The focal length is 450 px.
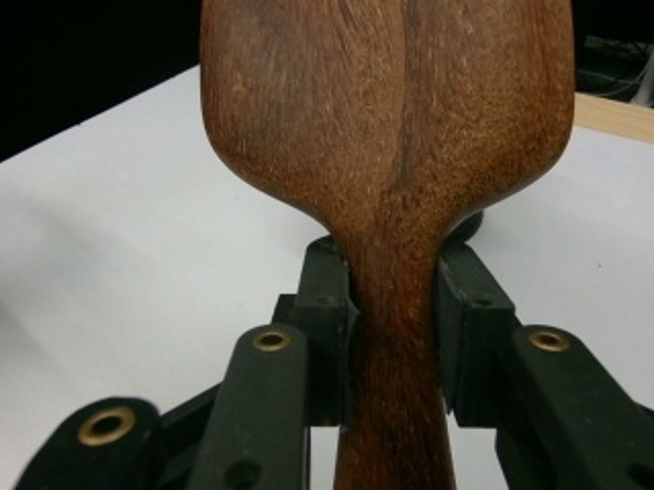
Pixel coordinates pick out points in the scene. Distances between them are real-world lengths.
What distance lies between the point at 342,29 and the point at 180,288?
25.2cm

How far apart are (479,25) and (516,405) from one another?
0.215 ft

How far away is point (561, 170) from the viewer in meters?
0.333

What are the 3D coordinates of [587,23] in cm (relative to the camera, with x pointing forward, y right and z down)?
(140.4, 85.5, -72.8)

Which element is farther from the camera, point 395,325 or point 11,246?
point 11,246

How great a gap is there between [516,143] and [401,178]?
0.023 meters

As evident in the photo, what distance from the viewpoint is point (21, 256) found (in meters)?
0.349

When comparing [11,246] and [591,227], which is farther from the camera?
[11,246]

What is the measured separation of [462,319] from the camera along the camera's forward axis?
7.0 cm

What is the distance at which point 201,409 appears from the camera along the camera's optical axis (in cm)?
6.8

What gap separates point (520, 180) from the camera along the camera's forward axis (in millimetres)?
85

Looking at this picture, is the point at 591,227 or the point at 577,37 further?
the point at 577,37

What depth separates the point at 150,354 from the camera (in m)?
0.269

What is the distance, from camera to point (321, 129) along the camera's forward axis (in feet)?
0.279

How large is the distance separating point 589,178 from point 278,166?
313 mm

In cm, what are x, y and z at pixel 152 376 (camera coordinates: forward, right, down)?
(25.8, -9.9, 7.5)

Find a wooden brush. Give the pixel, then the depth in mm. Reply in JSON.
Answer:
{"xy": [391, 154], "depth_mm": 82}

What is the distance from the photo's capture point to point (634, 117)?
404 mm
